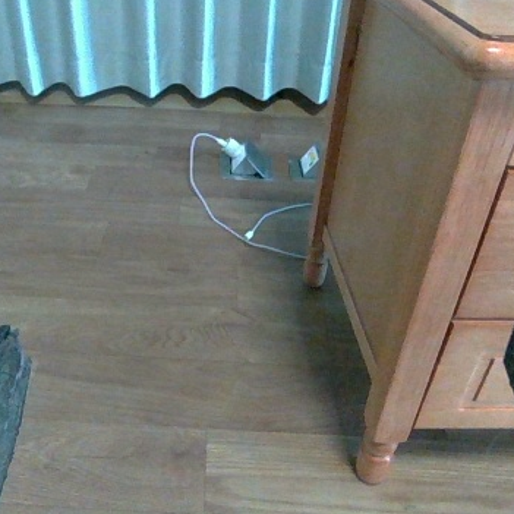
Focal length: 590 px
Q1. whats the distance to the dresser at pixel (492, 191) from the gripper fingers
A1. Measured from the fingertips, the dresser at pixel (492, 191) is 39.5 cm away.

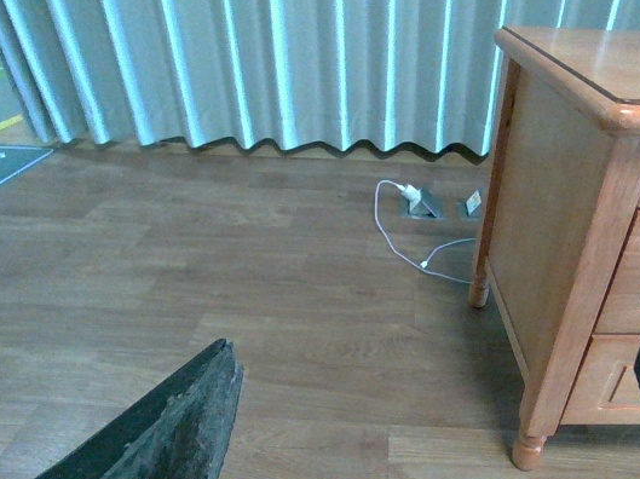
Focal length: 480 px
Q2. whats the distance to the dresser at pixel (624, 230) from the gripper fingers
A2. Measured from the fingertips, the dresser at pixel (624, 230) is 39.6 cm away.

